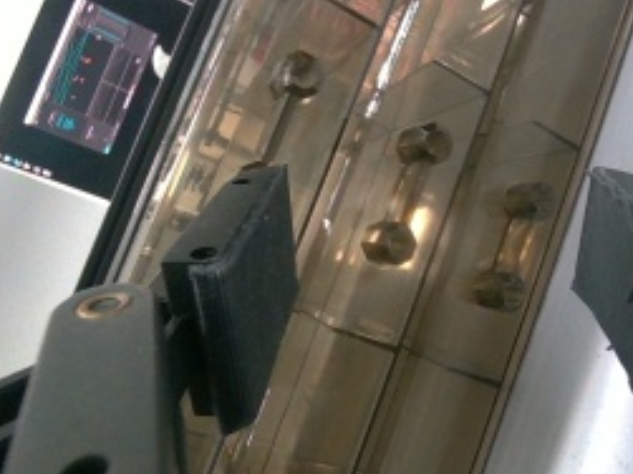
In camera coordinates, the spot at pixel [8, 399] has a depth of 7.7 cm.
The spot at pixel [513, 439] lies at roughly 13.6 cm from the camera.
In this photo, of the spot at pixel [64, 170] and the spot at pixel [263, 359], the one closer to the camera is the spot at pixel [263, 359].
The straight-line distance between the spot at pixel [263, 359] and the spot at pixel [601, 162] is 10.9 cm.
